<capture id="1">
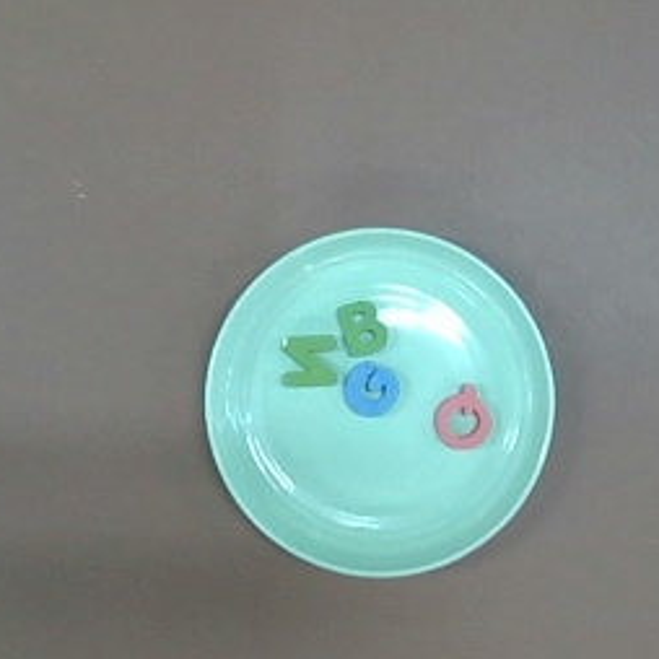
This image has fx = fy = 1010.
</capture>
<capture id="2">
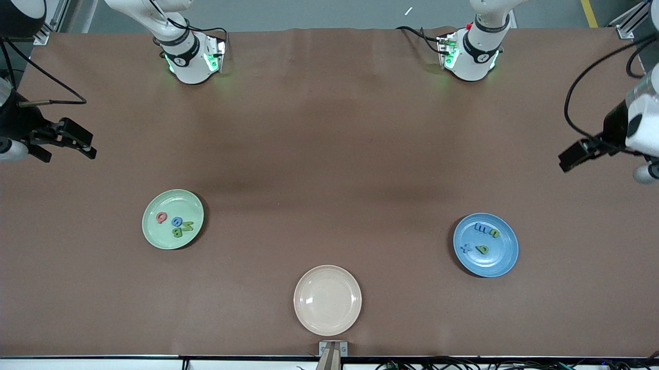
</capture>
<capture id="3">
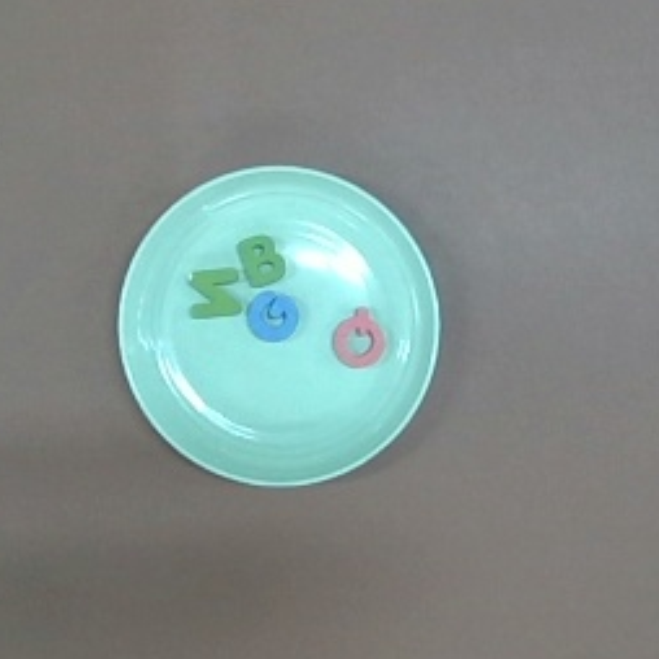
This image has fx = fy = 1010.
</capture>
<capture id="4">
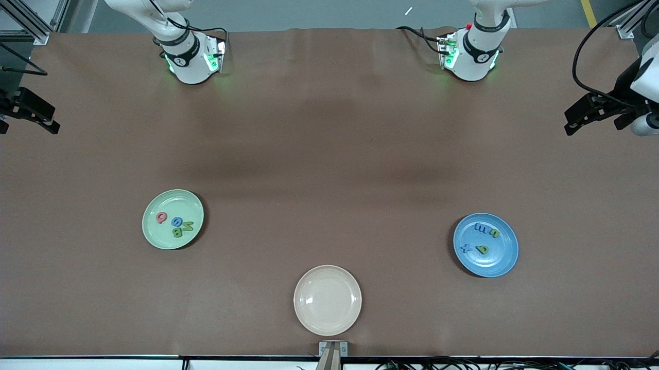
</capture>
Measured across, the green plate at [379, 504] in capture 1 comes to 19.9 centimeters.
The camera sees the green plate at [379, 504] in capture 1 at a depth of 58.8 centimeters.
